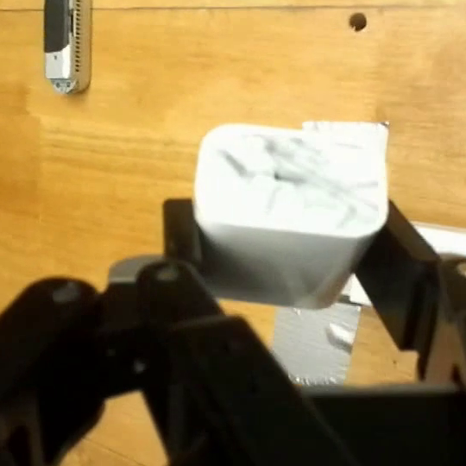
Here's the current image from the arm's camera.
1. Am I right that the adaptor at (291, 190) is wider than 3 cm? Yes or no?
Yes.
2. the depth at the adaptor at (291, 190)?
About 14.6 cm.
